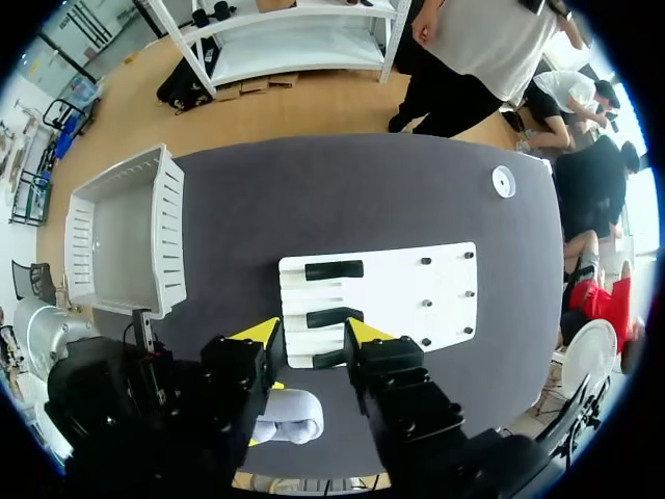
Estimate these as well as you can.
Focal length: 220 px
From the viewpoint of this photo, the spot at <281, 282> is 28.1 centimetres away.
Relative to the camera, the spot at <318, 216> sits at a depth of 29.6 centimetres.
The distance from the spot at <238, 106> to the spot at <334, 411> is 149.2 centimetres.
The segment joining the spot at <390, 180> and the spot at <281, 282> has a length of 21.0 centimetres.
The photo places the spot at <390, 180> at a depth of 30.0 centimetres.
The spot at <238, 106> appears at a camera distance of 111.1 centimetres.
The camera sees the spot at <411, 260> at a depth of 28.3 centimetres.
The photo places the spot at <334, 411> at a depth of 26.9 centimetres.
